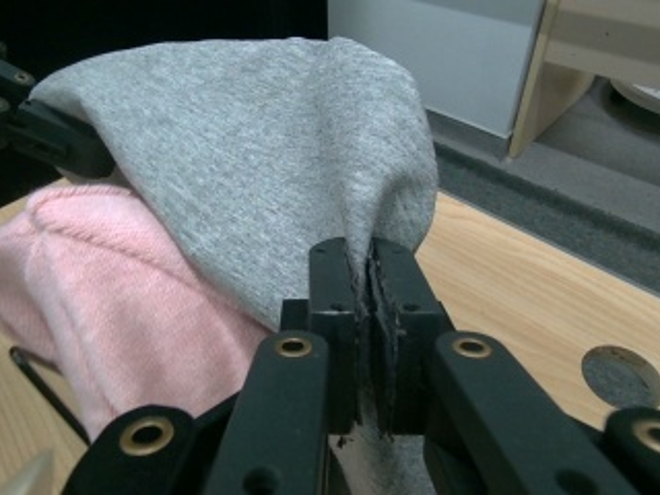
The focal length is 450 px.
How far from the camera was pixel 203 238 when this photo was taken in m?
0.129

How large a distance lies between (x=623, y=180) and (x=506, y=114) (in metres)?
0.390

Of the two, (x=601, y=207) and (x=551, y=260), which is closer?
(x=551, y=260)

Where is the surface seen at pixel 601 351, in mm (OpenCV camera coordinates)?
(194, 75, 324)

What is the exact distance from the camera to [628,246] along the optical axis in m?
1.155

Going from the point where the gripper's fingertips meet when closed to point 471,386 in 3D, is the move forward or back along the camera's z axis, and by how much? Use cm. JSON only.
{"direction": "back", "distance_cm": 5.1}

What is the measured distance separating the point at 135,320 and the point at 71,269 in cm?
2.5

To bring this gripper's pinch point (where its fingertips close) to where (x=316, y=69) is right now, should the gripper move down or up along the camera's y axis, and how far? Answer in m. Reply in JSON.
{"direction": "up", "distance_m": 0.073}

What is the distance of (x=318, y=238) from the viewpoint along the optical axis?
0.407ft

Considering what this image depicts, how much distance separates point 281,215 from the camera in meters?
0.133

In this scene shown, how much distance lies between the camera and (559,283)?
0.364m

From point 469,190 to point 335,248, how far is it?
1.322m

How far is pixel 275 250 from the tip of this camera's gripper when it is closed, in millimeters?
25

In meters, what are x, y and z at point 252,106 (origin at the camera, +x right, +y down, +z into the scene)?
(-0.029, -0.053, 0.168)

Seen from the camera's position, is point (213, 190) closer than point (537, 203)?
Yes

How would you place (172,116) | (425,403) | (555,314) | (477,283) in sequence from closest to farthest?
(425,403)
(172,116)
(555,314)
(477,283)

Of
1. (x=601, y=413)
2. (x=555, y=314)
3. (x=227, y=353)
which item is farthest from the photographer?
(x=555, y=314)

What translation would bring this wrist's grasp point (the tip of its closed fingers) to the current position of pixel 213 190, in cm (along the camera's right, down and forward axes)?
(-4.4, -2.5, 3.2)

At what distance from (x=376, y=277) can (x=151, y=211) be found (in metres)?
0.086

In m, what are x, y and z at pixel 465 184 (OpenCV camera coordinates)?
(0.410, -0.191, 1.372)

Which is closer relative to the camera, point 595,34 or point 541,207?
point 595,34

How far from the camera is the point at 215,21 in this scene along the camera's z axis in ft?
4.480

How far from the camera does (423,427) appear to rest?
7.9 cm

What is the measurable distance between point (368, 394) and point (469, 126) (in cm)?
151.2

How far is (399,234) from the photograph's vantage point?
0.127m

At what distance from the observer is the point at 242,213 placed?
136 mm

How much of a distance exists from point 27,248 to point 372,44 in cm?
159.4
